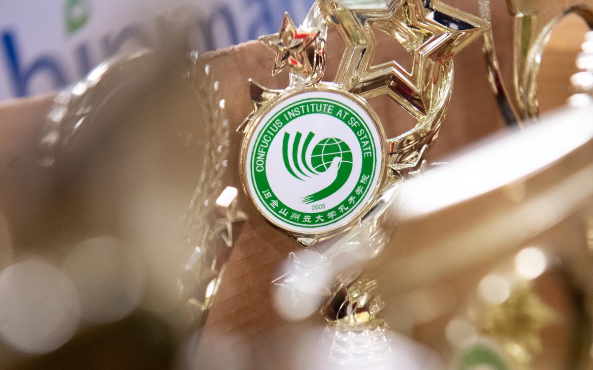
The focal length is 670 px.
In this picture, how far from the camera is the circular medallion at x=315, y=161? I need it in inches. About 9.1 in.
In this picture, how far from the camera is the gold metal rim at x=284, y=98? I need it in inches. About 8.9 in.
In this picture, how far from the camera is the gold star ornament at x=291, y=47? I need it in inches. About 8.7 in.
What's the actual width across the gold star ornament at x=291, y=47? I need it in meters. About 0.021 m.
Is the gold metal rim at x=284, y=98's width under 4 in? Yes.
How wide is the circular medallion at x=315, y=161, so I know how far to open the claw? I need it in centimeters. About 5.3 cm.
